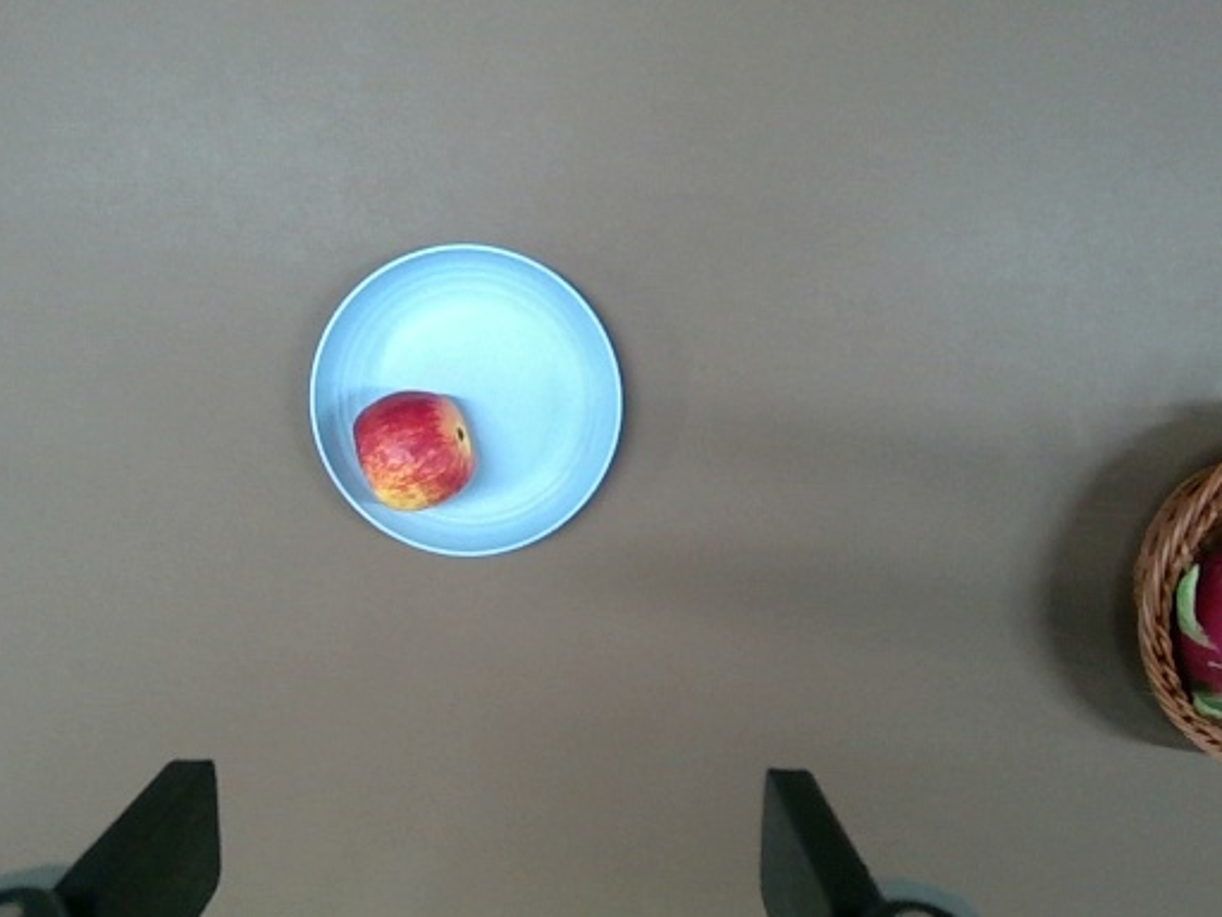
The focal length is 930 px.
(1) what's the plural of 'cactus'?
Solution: Cacti or cactuses
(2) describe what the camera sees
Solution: A red and yellow apple sits on a light blue plate on a plain grey-brown surface, with part of a wicker basket holding a pink and green item at the right edge and two dark gripper fingers at the bottom.
(3) From this photo, how wide is the apple located at (411, 452), in inches?
Solution: The real width of the apple located at (411, 452) is roughly 2.7 inches.
(4) What's the minimum gripper opening that fits around the blue plate located at (507, 357), in inches?
Solution: The physical width of the blue plate located at (507, 357) comes out to 8.0 inches.
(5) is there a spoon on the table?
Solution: No, there's no spoon in view.
